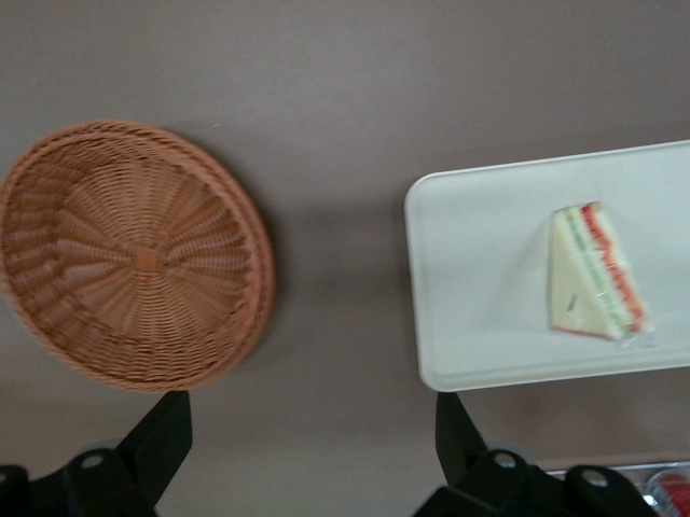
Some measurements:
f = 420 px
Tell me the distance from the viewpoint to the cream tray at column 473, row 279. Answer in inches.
From the lens, the cream tray at column 473, row 279 is about 18.8in away.

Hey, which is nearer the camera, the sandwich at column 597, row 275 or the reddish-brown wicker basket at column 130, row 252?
Between the sandwich at column 597, row 275 and the reddish-brown wicker basket at column 130, row 252, the one that comes first in depth is the sandwich.

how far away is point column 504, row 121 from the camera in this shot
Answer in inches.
The picture puts point column 504, row 121 at a depth of 16.8in.

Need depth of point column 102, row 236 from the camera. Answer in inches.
From where the picture was taken, point column 102, row 236 is about 18.3in away.

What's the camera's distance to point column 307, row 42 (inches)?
From the viewpoint of this photo, point column 307, row 42 is 16.1in away.

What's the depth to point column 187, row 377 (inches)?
Along the camera's viewing axis, point column 187, row 377 is 18.5in out.

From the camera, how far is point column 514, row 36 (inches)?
The camera sees point column 514, row 36 at a depth of 15.9in.

